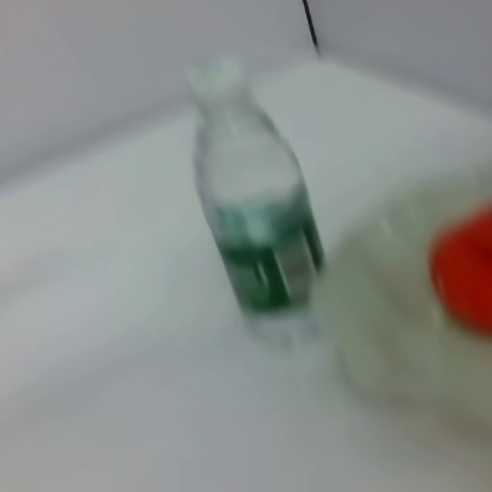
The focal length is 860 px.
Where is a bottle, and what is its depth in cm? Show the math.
Pixel: (255, 226)
Opposite edges: (213, 62), (288, 310)
Size in the image = √((288 - 213)² + (310 - 62)²) = 259 px
Real size ≈ 14.8 cm
Distance = focal length × real size / size in the image = 860 × 14.8 / 259 = 49.1 cm
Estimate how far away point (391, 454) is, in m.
0.432
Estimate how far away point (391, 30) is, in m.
0.799
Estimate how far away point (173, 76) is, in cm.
89.2
